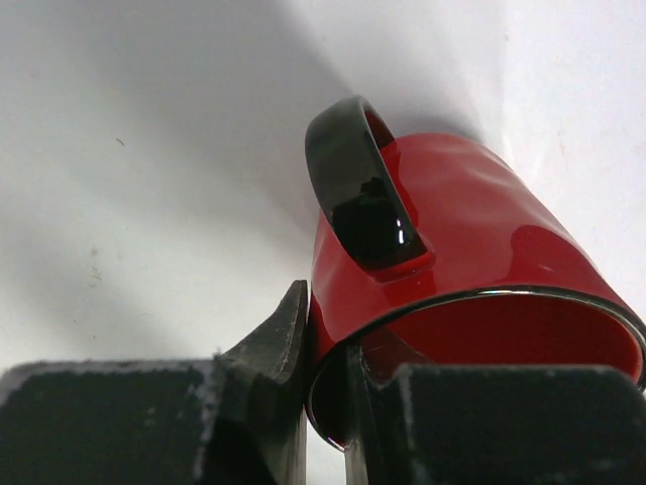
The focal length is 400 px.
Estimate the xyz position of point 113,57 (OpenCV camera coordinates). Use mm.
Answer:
(-71, -63, 130)

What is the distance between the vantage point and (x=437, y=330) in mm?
154

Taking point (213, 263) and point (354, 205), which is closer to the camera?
point (354, 205)

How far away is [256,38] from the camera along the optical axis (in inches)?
5.20

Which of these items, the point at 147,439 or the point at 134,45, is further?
the point at 134,45

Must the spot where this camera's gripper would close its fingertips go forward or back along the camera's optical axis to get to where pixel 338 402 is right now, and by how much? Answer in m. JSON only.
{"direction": "back", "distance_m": 0.033}

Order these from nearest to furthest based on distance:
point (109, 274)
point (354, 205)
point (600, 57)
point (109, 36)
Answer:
1. point (354, 205)
2. point (109, 36)
3. point (600, 57)
4. point (109, 274)

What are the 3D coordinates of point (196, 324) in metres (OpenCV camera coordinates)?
(-0.065, 0.040, 0.196)

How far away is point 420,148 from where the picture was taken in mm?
135

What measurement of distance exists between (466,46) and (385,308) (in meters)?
0.108

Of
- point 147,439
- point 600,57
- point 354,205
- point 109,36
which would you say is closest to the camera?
point 147,439

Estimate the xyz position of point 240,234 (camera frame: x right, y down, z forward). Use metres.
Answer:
(-0.038, -0.004, 0.172)

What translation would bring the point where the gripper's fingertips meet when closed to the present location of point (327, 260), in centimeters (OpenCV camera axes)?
(0.1, -1.2, -3.4)

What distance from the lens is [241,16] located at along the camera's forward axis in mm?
128

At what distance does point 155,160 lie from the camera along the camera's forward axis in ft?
0.491

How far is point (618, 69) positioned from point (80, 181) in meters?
0.213

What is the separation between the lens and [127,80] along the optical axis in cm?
13.4

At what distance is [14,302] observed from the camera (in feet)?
0.578

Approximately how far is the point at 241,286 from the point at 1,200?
0.100 meters

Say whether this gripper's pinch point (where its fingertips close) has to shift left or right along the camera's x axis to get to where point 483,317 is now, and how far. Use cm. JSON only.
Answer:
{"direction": "right", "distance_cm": 6.1}

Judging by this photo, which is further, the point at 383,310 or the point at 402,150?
the point at 402,150

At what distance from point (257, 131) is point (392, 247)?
8.5cm

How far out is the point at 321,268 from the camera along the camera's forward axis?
0.118 metres

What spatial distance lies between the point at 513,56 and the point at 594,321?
0.321 ft

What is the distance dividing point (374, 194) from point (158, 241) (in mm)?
118

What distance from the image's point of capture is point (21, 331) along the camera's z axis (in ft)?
0.608

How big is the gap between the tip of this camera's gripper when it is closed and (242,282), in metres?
0.053
